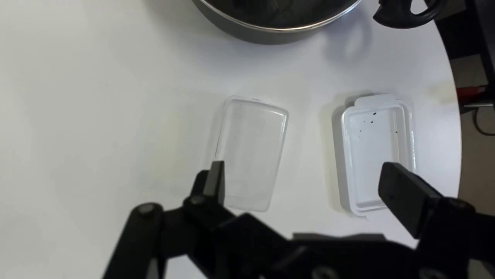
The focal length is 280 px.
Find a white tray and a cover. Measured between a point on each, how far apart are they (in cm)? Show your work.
White tray: pixel (372, 152), depth ≈ 42.3 cm
Cover: pixel (252, 152), depth ≈ 41.7 cm
Difference across the image ≈ 17.9 cm
Depth difference = 42.3 − 41.7 = 0.6 cm
Straight-line distance = √(difference across the image² + depth difference²) = √(17.9² + 0.6²) = 17.9 cm
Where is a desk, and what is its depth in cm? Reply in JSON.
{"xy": [116, 97], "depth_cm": 40.2}
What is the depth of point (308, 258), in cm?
7.7
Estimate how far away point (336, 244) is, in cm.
9.4
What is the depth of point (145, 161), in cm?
41.3
